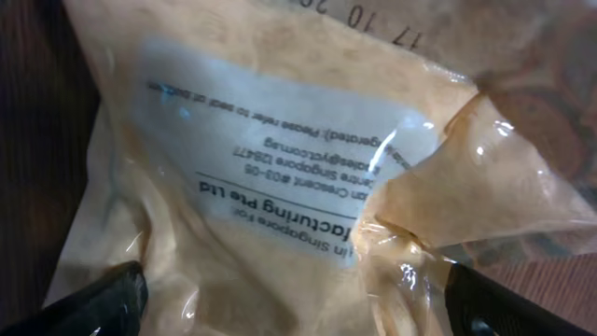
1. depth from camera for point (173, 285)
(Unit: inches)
around 3.4 inches
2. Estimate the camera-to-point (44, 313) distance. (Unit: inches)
around 2.5 inches
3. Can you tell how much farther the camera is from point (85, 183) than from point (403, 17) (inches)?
around 1.3 inches
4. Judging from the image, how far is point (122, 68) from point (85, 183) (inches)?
around 2.2 inches
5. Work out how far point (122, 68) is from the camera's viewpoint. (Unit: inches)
around 2.1 inches
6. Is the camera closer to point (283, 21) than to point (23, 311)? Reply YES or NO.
YES
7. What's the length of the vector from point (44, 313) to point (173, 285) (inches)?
around 1.1 inches
